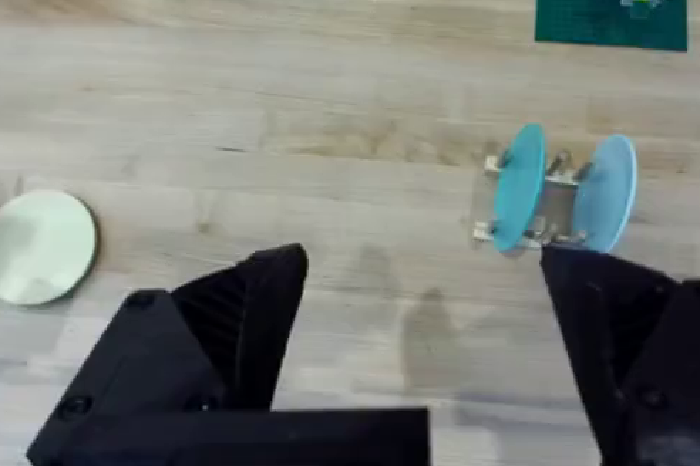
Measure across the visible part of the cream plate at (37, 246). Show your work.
Actual span ≈ 11.9 cm
Opposite edges: (11, 303), (66, 192)
Span in pixels = sqrt((66 - 11)^2 + (303 - 192)^2) = 124 px
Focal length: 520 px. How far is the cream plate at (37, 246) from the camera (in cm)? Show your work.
Distance = focal length * actual span / span in pixels = 520 * 11.9 / 124 = 49.9 cm
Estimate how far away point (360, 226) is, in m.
0.518
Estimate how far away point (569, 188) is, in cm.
51.7
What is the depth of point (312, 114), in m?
0.546
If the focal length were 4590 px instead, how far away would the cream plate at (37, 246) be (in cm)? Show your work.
Distance = focal length * actual span / span in pixels = 4590 * 11.9 / 124 = 440.5 cm
